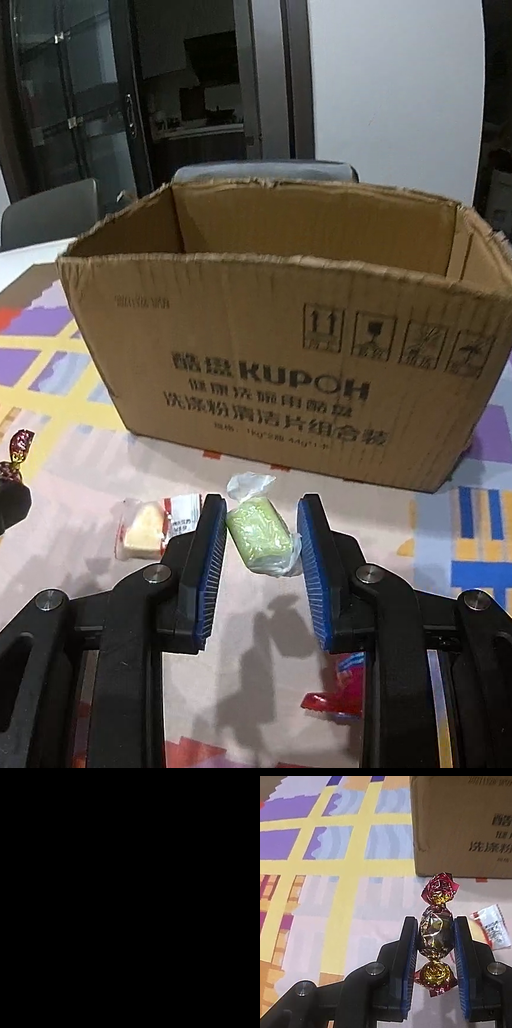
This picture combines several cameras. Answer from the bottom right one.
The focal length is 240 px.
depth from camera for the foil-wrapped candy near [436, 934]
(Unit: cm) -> About 10.9 centimetres.
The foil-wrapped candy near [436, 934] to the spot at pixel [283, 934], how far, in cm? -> They're about 19.7 centimetres apart.
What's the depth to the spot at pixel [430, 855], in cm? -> Close to 22.2 centimetres.
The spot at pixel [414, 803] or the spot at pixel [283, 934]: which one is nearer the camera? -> It looks like the spot at pixel [414, 803] is nearer.
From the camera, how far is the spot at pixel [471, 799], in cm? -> Roughly 15.6 centimetres.
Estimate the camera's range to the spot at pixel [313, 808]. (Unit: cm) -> 36.0 centimetres, roughly.
